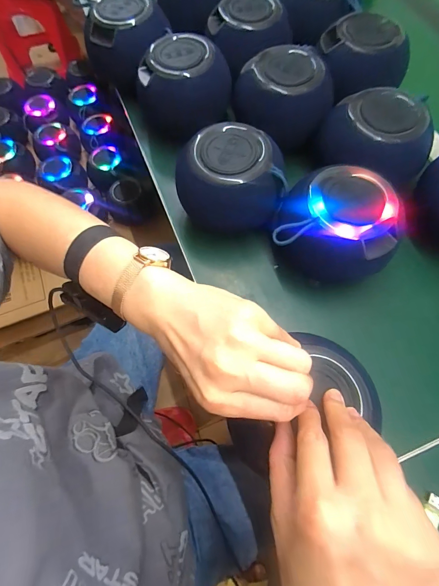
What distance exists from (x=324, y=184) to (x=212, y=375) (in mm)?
245

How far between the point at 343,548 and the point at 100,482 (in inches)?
10.12

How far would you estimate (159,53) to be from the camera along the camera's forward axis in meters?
0.42

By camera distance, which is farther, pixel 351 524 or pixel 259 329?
pixel 259 329

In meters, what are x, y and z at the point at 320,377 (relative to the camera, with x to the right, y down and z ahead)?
(0.083, 0.069, 0.257)

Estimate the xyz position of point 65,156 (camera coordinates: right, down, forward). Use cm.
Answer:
(-43.1, -38.1, 87.8)

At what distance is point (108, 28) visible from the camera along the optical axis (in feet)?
1.48

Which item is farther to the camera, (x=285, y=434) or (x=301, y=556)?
(x=285, y=434)

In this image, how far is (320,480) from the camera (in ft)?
0.56

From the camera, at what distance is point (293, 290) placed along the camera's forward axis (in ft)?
1.33

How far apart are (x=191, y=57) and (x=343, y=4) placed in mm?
256

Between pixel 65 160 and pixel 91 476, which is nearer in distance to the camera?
pixel 91 476

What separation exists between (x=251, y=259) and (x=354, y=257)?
0.412 feet

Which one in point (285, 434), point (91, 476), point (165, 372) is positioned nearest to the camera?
point (285, 434)

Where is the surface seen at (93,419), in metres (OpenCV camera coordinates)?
(-0.158, 0.158, 0.393)

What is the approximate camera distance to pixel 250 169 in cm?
33.8

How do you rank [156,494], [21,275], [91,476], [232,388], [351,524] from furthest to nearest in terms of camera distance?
[21,275] > [156,494] > [91,476] > [232,388] > [351,524]

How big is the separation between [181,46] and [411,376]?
1.656 feet

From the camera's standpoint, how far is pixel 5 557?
0.644 feet

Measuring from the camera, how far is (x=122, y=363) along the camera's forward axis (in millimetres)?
559

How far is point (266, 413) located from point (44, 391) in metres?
0.27

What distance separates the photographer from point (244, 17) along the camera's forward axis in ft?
1.48

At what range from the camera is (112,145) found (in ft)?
2.90
